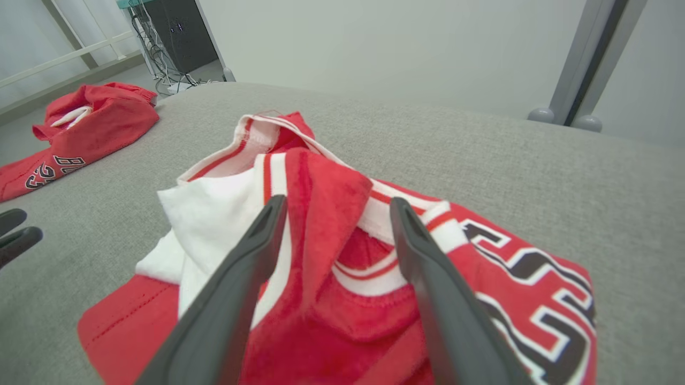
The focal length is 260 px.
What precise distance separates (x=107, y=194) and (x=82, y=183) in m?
0.059

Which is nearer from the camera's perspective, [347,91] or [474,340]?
[474,340]

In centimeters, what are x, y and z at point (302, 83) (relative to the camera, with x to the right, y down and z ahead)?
(-11.3, -31.4, 76.6)

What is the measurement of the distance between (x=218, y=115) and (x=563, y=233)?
36.5 centimetres

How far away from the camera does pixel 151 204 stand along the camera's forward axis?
21.1cm

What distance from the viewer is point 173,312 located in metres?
0.131

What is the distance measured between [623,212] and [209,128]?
14.64 inches

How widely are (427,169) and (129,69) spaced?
3134 mm

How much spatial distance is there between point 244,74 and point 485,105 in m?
0.775

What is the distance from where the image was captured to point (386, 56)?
1.847ft

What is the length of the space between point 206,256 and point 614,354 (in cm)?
17.8

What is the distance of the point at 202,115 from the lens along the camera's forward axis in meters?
0.348

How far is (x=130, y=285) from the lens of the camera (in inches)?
5.78

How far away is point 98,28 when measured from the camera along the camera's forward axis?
216.9 centimetres

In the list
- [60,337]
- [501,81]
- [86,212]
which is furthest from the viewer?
[501,81]

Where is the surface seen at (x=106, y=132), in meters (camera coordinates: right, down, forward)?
(-0.269, -0.066, 0.290)

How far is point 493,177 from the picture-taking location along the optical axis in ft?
0.590

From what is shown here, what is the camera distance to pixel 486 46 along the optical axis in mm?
446

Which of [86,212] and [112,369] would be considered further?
[86,212]

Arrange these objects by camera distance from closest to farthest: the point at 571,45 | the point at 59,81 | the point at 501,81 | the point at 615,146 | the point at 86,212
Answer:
the point at 615,146
the point at 86,212
the point at 571,45
the point at 501,81
the point at 59,81

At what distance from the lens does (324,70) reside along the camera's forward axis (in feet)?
2.265

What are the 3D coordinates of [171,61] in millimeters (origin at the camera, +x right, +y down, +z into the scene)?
(-1121, -855, 1692)

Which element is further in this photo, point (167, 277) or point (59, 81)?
point (59, 81)
